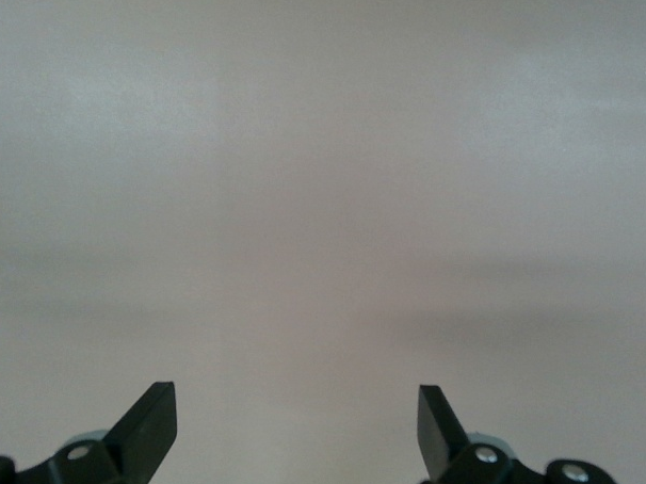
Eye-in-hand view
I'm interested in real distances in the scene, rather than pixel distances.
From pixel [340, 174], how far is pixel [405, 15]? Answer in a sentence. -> The Euclidean distance from pixel [340, 174] to pixel [405, 15] measures 201 millimetres.
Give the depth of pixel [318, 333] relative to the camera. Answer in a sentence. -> The camera is separated from pixel [318, 333] by 551 millimetres.
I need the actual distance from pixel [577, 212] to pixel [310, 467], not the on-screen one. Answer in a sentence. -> As the crow flies, pixel [577, 212] to pixel [310, 467] is 503 millimetres.
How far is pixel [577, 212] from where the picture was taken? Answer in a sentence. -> Pixel [577, 212] lies at roughly 522 millimetres from the camera.
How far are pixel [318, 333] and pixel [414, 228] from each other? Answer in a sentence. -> Going straight from pixel [318, 333] to pixel [414, 228] covers 187 millimetres.
